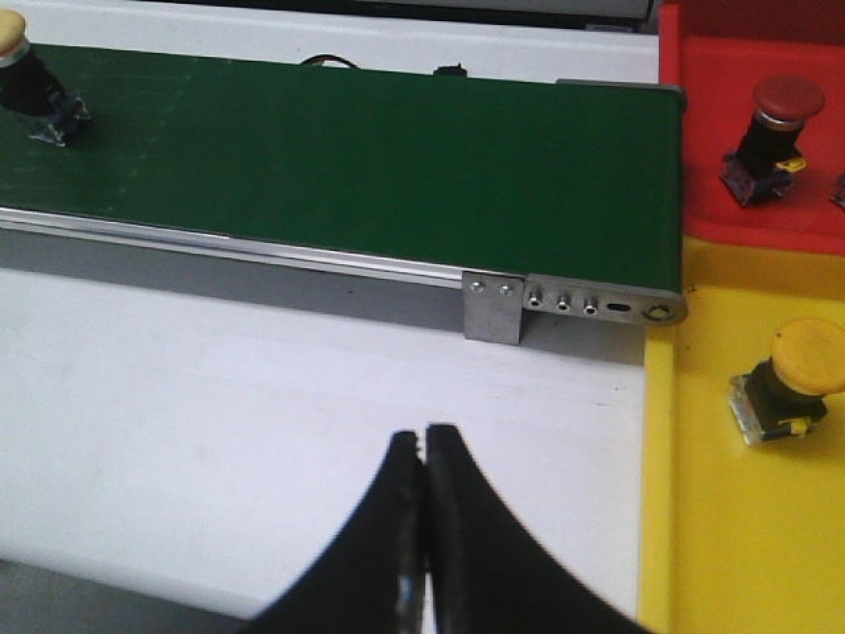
Question: Would shifting the gripper slightly rightward, as seen by the camera, bring it nearer to the yellow button located at x=808, y=346?
Answer: yes

Question: Reading the picture upward from its lower edge, which comes last, the red button located at x=787, y=98 or the yellow button located at x=808, y=346?
Answer: the red button

Question: Are both of these false from the camera's view: 'the red button located at x=787, y=98 is left of the gripper' and 'the gripper is right of the red button located at x=787, y=98'?
Answer: yes

Question: Which direction, right or left, do you sweep the yellow button located at x=808, y=346 to get it closer to the gripper, as the camera sees it?
Answer: left

Question: Assuming grippers parked at each side edge of the image and the closer one picks things up, will the left gripper pick up the yellow tray located at x=743, y=522?
Answer: no

